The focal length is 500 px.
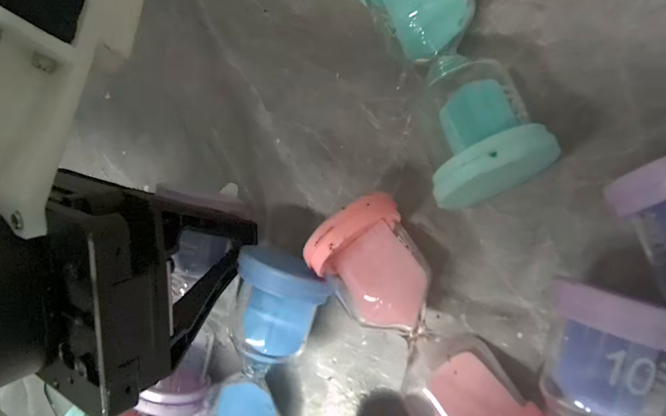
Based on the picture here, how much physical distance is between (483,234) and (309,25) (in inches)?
4.96

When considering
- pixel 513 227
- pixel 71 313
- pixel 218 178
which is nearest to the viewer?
pixel 71 313

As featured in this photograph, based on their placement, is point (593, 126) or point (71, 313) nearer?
point (71, 313)

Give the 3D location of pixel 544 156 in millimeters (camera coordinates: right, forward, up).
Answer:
(69, 174, 15)

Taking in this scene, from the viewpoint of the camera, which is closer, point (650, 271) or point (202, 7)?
point (650, 271)

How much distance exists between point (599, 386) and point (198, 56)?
9.43 inches

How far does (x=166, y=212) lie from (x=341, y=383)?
10.7 cm

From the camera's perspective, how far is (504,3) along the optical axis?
0.694 ft

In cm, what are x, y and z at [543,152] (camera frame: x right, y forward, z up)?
(6.8, 17.2, 1.6)

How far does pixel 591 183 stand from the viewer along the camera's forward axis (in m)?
0.192

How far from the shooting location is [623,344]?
0.486 ft

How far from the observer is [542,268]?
19.6cm

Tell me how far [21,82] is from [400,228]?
0.474 feet

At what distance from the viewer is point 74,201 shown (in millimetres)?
160

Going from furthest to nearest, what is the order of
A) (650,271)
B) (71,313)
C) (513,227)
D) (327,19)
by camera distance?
(327,19) → (513,227) → (650,271) → (71,313)

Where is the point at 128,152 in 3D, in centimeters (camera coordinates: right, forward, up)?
(-12.7, 30.1, 3.2)

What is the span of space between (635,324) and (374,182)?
0.113 metres

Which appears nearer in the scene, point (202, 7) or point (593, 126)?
point (593, 126)

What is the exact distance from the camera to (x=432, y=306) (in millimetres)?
212

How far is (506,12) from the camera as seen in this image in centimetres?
21.1

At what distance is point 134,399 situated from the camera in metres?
0.163

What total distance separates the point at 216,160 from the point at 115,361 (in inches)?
5.33

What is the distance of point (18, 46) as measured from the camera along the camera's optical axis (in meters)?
0.151
